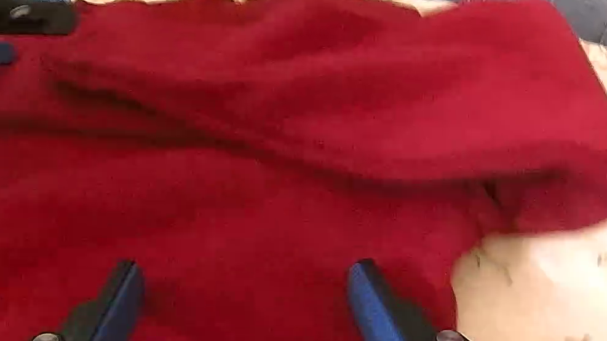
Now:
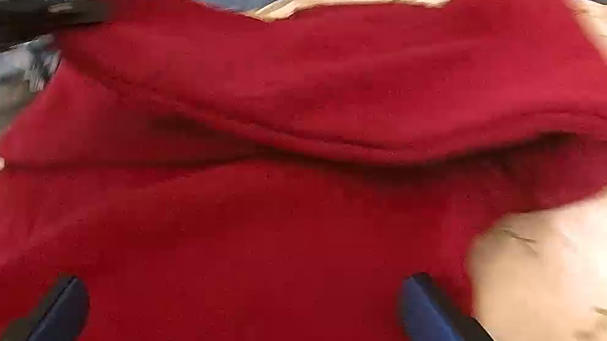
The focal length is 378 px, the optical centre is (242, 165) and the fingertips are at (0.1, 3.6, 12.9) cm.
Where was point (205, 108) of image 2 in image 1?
[176, 102]
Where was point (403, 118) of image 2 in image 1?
[391, 135]
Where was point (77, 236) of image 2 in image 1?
[28, 202]
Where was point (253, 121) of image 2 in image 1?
[228, 120]
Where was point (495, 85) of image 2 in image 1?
[491, 114]
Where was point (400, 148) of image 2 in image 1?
[387, 165]
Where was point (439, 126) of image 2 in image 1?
[430, 148]
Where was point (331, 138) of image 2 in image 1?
[312, 146]
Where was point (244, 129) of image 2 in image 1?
[219, 126]
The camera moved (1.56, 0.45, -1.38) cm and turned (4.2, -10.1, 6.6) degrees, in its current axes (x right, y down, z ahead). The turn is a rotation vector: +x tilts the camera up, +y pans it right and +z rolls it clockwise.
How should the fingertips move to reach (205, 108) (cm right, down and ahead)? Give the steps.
In image 1: (176, 102)
Lens distortion: small
Without the rotation = (176, 102) rotated by (-4.2, 10.1, -6.6) degrees = (238, 135)
Parallax in x = 238 - 205 = 33 px
Pixels from centre = 238 - 242 = -4 px
Depth = (focal length * move right - pixels from centre * move ahead) / parallax = (378 * 1.56 - (-4) * (-1.38)) / 33 = (589.68 - 5.52) / 33 = 584.16 / 33 = 17.7 cm
Right of the camera = (x - centre x) * depth / focal length = (205 - 242) * 17.7 / 378 = -1.7 cm
Down from the camera = (y - centre y) * depth / focal length = (108 - 165) * 17.7 / 378 = -2.7 cm
Offset = (right, down, depth) - fingertips = (-1.7, -2.7, 17.7) - (0.1, 3.6, 12.9) = (-1.8, -6.3, 4.8) cm
Would closing now pinch that exact spot? no
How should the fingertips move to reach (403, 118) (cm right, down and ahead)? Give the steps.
In image 1: (391, 135)
Lens distortion: small
Without the rotation = (391, 135) rotated by (-4.2, 10.1, -6.6) degrees = (470, 139)
Parallax in x = 470 - 403 = 67 px
Pixels from centre = 470 - 242 = 228 px
Depth = (focal length * move right - pixels from centre * move ahead) / parallax = (378 * 1.56 - 228 * (-1.38)) / 67 = (589.68 - (-314.64)) / 67 = 904.32 / 67 = 13.5 cm
Right of the camera ≈ 6.2 cm
Down from the camera ≈ -1.8 cm
Offset = (right, down, depth) - fingertips = (6.2, -1.8, 13.5) - (0.1, 3.6, 12.9) = (6.1, -5.4, 0.6) cm
Would closing now pinch that exact spot? no
